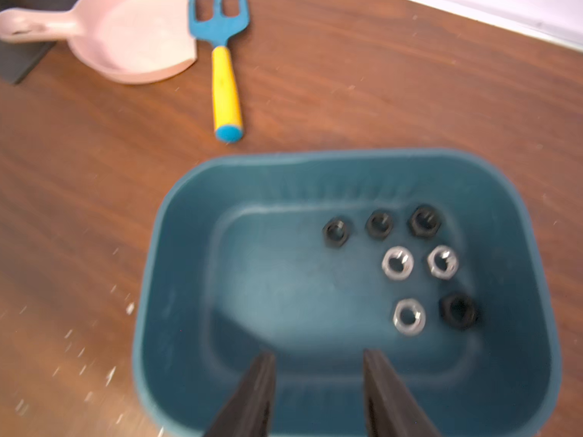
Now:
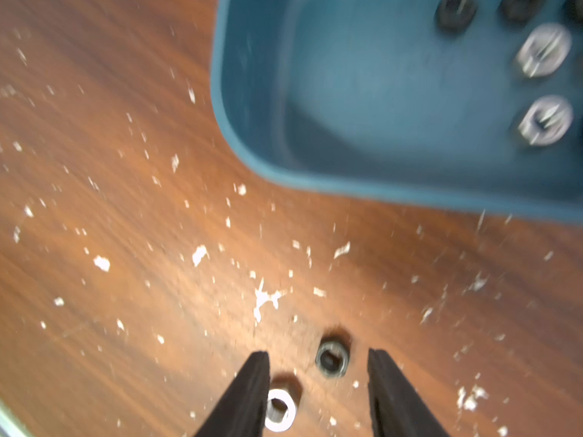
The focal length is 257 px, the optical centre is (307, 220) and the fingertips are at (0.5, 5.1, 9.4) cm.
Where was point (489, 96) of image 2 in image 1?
[369, 293]
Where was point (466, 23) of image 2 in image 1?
[344, 239]
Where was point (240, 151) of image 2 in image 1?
[155, 416]
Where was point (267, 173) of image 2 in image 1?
out of view
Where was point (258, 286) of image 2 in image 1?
out of view
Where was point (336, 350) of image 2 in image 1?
out of view
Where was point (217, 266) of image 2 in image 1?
out of view
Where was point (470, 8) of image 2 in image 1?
[345, 230]
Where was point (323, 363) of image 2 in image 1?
out of view
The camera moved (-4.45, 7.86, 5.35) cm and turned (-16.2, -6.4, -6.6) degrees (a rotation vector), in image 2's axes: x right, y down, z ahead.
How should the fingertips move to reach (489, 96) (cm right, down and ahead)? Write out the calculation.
Match in image 1: (369, 293)
Lens distortion: small, but non-square pixels can throw off triangulation
Depth by eye ≈ 16.9 cm
Right of the camera ≈ 11.9 cm
Down from the camera ≈ -7.7 cm
From the fingertips = (right, down, depth) − fingertips = (11.9, -7.7, 16.9) − (0.5, 5.1, 9.4) = (11.4, -12.8, 7.5) cm
Between the fingers? no
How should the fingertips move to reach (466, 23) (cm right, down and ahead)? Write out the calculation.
Match in image 1: (344, 239)
Lens distortion: small, but non-square pixels can throw off triangulation
Depth by eye ≈ 16.6 cm
Right of the camera ≈ 10.2 cm
Down from the camera ≈ -12.0 cm
From the fingertips = (right, down, depth) − fingertips = (10.2, -12.0, 16.6) − (0.5, 5.1, 9.4) = (9.7, -17.1, 7.2) cm
Between the fingers? no
